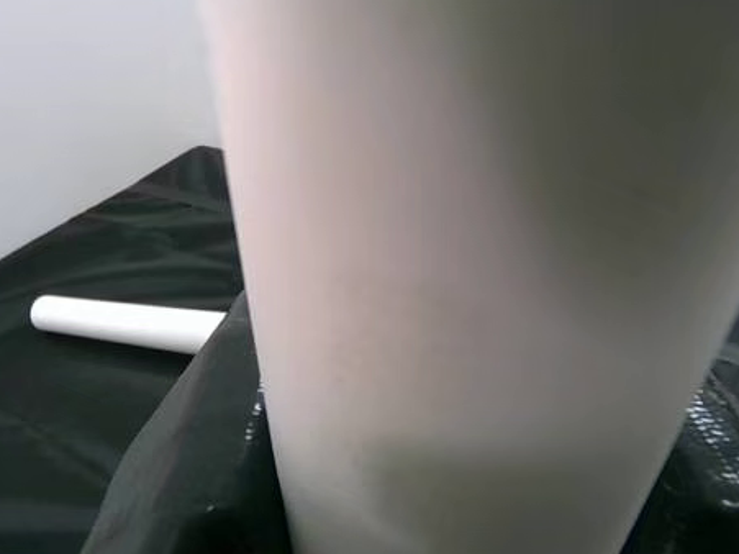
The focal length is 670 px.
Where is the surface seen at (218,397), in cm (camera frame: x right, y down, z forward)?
(-1.4, 1.1, 6.4)

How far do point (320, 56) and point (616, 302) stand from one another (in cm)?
2.9

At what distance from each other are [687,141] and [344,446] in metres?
0.03

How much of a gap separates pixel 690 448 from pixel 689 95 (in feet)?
0.11

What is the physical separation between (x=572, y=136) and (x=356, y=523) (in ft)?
0.12

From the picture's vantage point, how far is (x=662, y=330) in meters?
0.06

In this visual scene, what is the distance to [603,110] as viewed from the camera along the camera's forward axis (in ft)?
0.14

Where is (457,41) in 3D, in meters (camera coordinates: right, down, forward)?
(0.006, -0.015, 0.041)

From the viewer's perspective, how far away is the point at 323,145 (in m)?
0.05

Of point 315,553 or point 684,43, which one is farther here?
point 315,553

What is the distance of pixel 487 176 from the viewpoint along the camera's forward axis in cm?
4.6

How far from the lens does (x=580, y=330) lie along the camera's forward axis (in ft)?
0.17

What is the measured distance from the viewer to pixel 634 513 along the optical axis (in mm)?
61

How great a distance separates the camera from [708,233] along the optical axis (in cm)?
5.0

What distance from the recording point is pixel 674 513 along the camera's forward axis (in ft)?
0.19

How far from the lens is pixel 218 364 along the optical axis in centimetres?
6.8

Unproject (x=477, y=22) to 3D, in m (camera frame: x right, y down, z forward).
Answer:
(0.007, -0.016, 0.040)

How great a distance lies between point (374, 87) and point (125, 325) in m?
0.46

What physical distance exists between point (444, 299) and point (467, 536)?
0.02 meters

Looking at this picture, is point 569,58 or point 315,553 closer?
point 569,58
